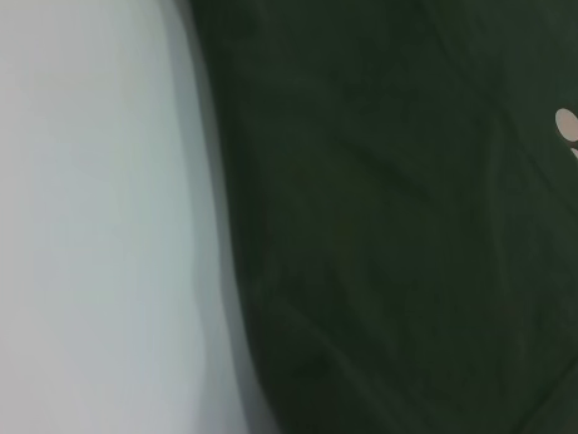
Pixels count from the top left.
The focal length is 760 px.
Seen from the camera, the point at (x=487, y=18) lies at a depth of 28.1 cm.
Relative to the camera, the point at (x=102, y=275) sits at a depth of 18.4 cm.
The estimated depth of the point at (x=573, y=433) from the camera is 23.9 cm.
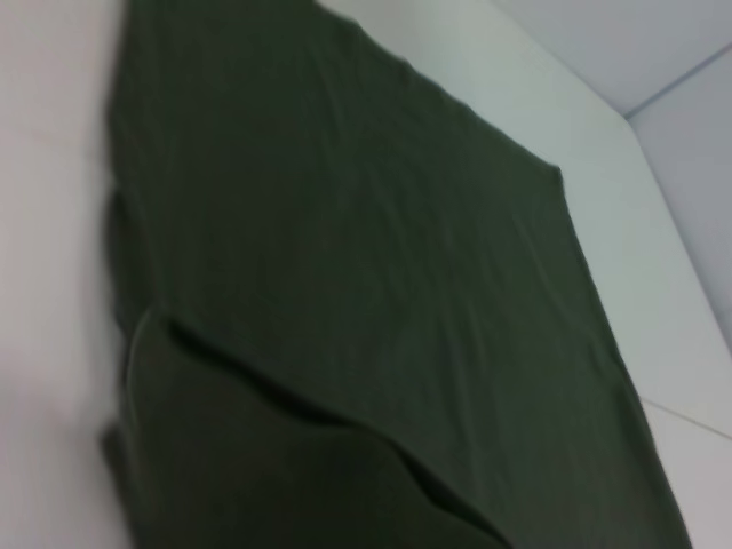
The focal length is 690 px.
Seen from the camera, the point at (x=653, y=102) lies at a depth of 106.9 cm.
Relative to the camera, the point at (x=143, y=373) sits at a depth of 28.6 cm.
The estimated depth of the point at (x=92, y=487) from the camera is 25.1 cm.
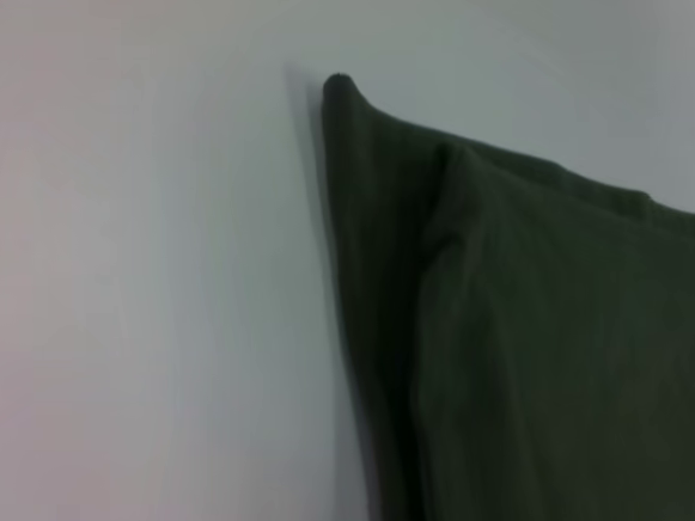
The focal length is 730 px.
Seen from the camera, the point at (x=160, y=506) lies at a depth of 17.5 cm.
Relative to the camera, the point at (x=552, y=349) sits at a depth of 29.1 cm.
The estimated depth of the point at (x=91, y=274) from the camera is 18.7 cm.
